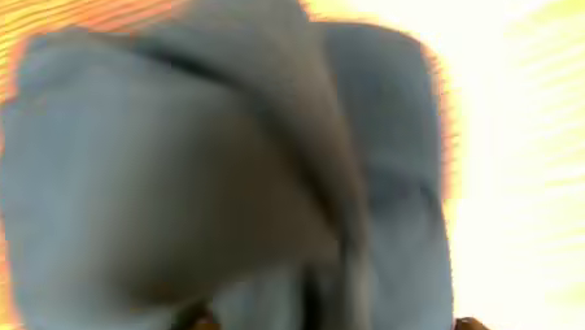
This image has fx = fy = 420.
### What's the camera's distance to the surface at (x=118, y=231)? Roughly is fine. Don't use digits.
twenty-six centimetres

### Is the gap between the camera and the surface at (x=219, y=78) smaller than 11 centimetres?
no

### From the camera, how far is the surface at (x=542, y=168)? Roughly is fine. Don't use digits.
twenty-three centimetres

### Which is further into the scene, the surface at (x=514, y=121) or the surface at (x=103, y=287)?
the surface at (x=103, y=287)

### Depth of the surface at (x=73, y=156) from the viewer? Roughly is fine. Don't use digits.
twenty-seven centimetres

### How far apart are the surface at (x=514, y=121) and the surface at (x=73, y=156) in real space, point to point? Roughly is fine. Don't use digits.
twenty-six centimetres

